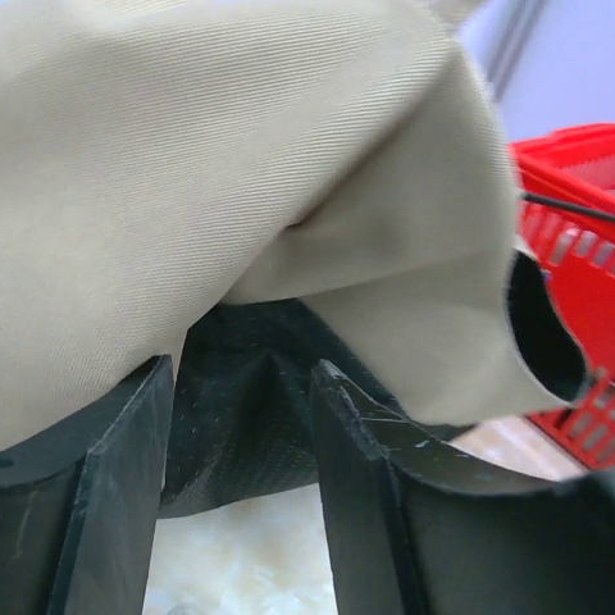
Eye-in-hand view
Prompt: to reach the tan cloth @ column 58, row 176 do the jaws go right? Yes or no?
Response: no

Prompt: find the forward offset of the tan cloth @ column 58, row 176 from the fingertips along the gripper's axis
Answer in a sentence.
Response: Counting only the direction the gripper points, the tan cloth @ column 58, row 176 is ahead of the jaw tips by 2.8cm.

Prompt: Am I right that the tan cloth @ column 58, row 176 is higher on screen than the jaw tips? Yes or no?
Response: Yes.

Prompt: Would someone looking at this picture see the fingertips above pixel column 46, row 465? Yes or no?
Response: Yes.

